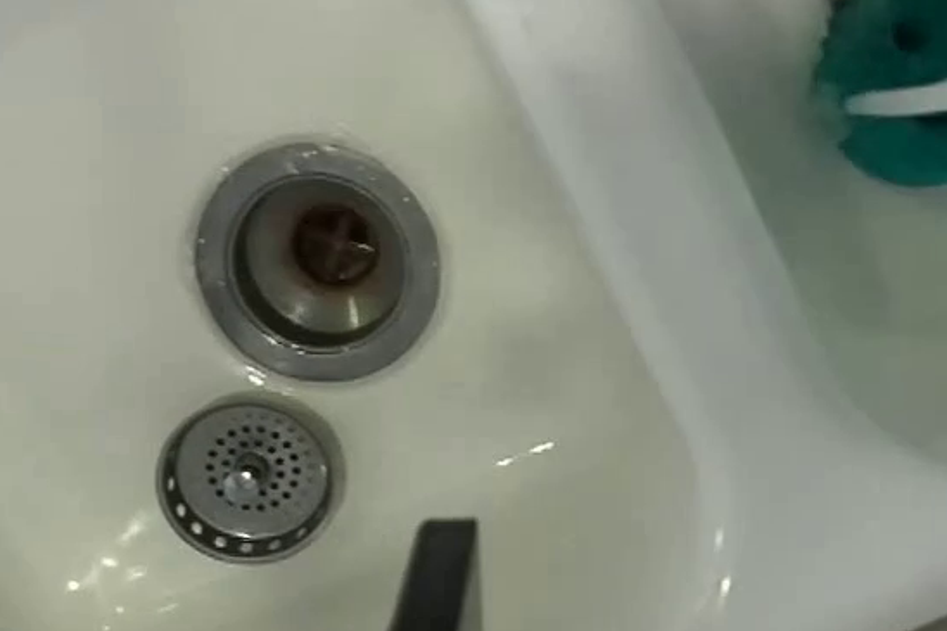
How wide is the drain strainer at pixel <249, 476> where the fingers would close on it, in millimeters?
82 mm
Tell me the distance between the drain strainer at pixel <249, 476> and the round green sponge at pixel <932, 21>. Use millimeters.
369 mm
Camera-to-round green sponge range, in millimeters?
533 mm
